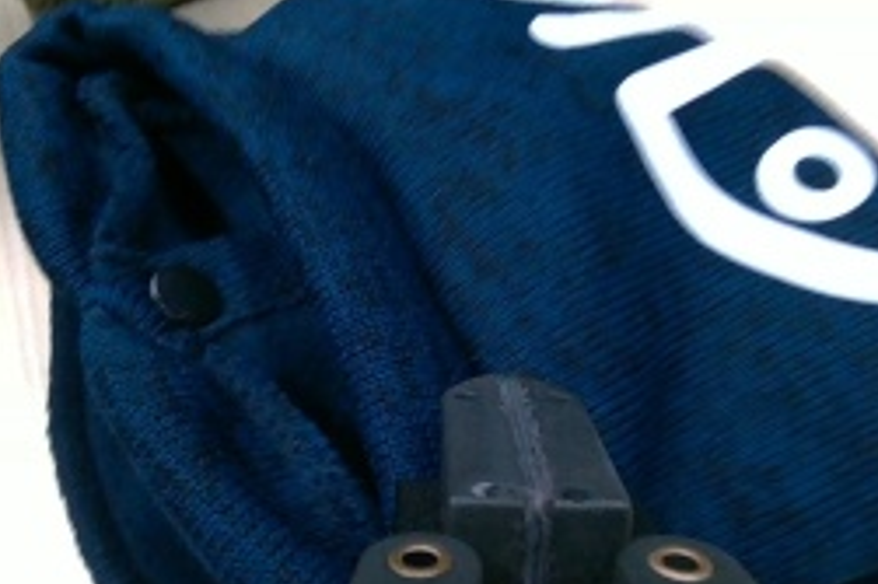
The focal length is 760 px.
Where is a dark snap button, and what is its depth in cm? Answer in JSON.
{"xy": [183, 288], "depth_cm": 11.5}
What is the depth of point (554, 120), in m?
0.148
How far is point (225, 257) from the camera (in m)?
0.121
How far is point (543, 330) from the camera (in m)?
0.111
